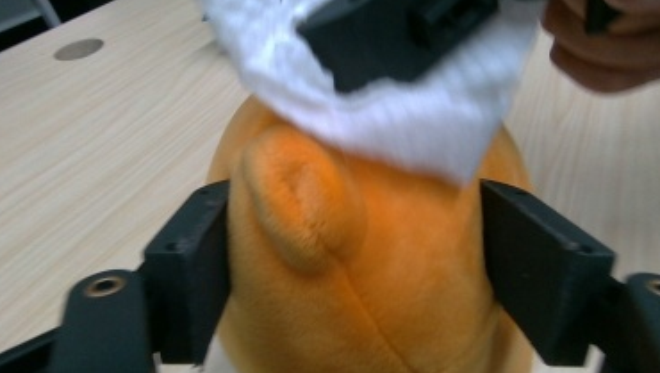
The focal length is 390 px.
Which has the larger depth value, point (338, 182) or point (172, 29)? Point (172, 29) is the farther one.
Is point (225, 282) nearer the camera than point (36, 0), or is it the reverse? It looks like point (225, 282) is nearer.
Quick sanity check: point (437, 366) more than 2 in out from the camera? Yes
